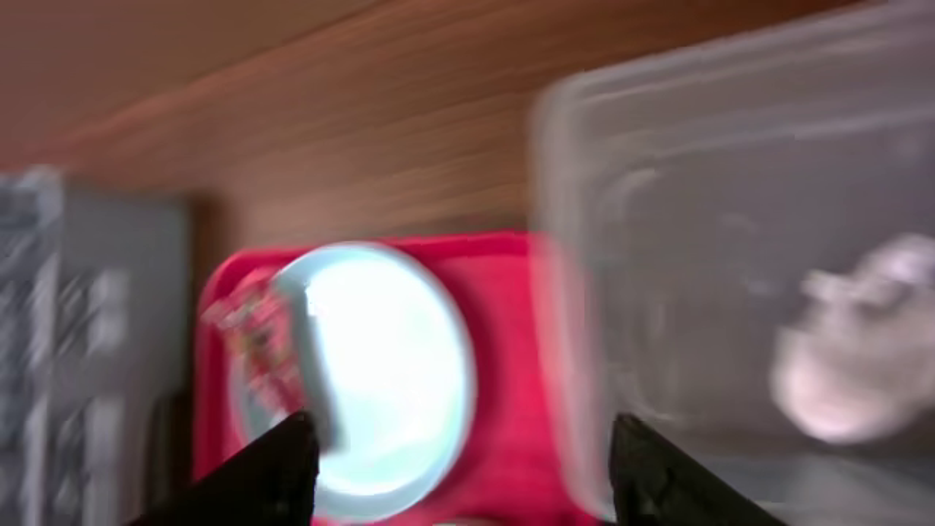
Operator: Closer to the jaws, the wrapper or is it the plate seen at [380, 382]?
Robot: plate
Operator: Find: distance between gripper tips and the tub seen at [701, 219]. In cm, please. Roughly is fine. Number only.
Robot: 23
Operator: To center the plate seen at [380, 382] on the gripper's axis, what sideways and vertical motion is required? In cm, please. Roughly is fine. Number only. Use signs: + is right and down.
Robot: (-6, 14)
